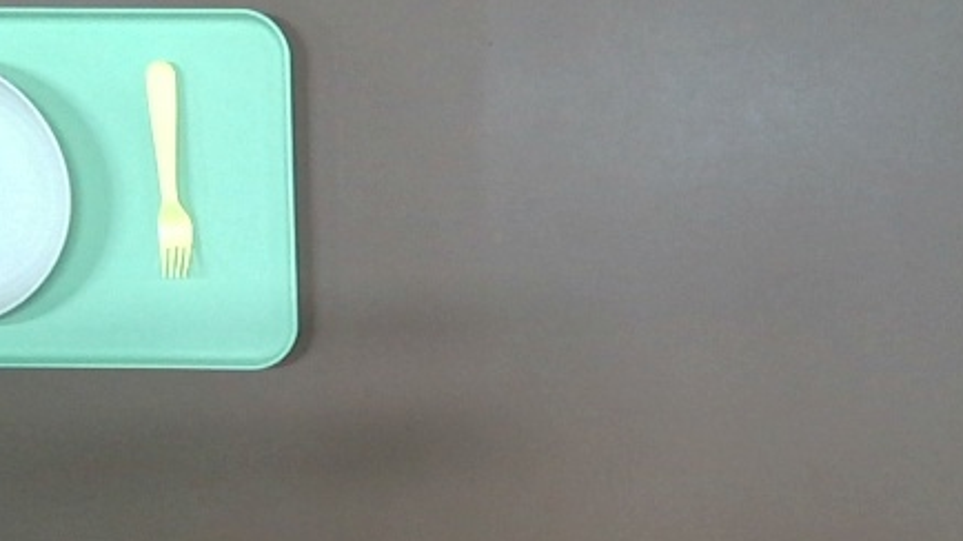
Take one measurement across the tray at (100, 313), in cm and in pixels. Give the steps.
True size ≈ 26.7 cm
Edges: (67, 9), (67, 366)
Size in the image = 366 - 9 = 357 px
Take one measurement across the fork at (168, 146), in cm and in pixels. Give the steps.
True size ≈ 15.9 cm
Edges: (162, 60), (178, 277)
Size in the image = √((178 - 162)² + (277 - 60)²) = 218 px
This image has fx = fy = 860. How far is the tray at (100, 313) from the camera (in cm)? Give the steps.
Depth = focal length × true size / size in the image = 860 × 26.7 / 357 = 64.3 cm
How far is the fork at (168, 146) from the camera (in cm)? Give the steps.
Depth = focal length × true size / size in the image = 860 × 15.9 / 218 = 62.7 cm
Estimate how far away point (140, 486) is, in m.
0.671
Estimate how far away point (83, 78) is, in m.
0.628
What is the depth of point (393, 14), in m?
0.622
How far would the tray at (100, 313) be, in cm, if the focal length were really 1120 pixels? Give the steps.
Depth = focal length × true size / size in the image = 1120 × 26.7 / 357 = 83.8 cm
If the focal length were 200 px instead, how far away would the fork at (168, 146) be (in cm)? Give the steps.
Depth = focal length × true size / size in the image = 200 × 15.9 / 218 = 14.6 cm
